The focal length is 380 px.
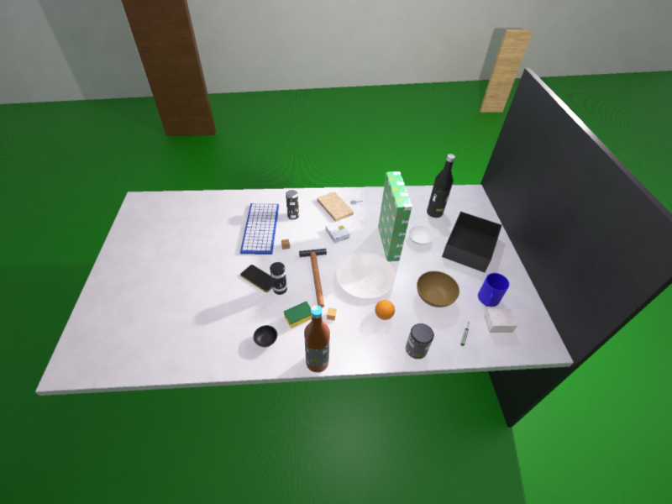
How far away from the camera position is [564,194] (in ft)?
4.249

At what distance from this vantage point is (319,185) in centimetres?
285.8

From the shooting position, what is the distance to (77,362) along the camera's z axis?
4.020ft

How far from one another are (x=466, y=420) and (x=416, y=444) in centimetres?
26.6

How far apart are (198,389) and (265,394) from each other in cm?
31.4

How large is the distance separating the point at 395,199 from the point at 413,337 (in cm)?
48.3

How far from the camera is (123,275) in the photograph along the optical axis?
146.3cm

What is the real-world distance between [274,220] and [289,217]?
68 millimetres

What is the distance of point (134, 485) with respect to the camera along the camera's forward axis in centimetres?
153.4

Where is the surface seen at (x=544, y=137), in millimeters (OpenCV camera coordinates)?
(757, -416, 1390)

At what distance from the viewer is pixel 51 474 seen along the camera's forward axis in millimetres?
1551

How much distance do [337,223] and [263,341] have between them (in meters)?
0.607

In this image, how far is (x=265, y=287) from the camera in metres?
1.435

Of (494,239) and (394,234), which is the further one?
(494,239)

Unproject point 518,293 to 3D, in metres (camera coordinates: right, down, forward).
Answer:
(0.697, 0.159, 1.461)

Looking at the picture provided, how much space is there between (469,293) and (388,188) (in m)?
0.502

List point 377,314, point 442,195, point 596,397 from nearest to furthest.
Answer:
point 377,314 < point 442,195 < point 596,397

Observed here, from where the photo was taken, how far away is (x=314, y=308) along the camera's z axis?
103.1 centimetres

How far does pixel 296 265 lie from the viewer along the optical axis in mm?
1524

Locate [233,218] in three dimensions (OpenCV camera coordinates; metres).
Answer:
(-0.451, -0.147, 1.693)

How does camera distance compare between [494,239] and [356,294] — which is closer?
[356,294]

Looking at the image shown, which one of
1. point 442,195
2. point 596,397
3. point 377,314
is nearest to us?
point 377,314
